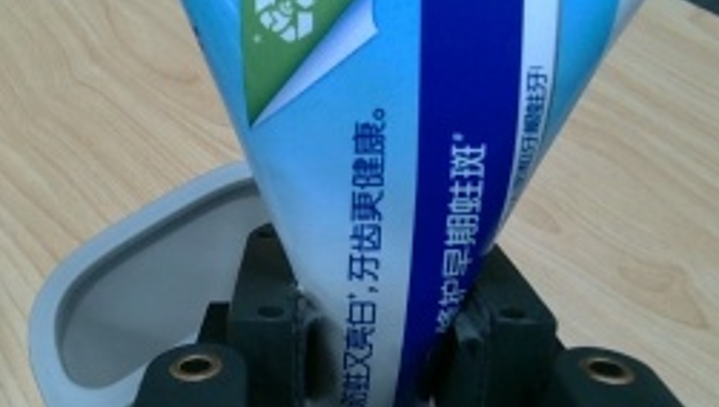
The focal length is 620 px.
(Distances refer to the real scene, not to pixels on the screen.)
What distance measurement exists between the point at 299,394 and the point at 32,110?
0.292m

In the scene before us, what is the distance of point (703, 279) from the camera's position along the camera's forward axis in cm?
26.2

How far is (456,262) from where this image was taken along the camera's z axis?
0.075 metres

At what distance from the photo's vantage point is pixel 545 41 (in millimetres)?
63

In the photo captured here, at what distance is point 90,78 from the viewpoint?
1.065 feet

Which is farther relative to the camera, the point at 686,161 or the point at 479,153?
the point at 686,161

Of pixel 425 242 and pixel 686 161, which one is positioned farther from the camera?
pixel 686 161

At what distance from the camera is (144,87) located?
321 millimetres

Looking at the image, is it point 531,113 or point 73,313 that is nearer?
point 531,113

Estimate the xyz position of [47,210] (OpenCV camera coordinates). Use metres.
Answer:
(-0.143, 0.003, 0.275)

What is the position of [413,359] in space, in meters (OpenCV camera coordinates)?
(0.007, 0.021, 0.082)

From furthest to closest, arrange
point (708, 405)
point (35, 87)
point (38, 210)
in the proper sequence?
1. point (35, 87)
2. point (38, 210)
3. point (708, 405)

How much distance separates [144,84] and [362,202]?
0.284 metres

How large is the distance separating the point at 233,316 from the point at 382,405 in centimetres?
2.5

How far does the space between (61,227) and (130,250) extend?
0.154 meters

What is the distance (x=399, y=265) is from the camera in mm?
74

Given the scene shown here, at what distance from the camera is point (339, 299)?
77mm

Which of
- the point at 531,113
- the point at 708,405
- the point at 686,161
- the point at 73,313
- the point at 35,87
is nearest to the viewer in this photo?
the point at 531,113

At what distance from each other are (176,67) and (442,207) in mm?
291

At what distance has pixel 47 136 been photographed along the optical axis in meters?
0.301

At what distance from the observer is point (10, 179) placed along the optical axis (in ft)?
0.938

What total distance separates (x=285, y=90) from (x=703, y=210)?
0.270 metres

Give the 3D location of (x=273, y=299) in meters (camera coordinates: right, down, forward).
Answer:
(-0.011, 0.012, 0.079)
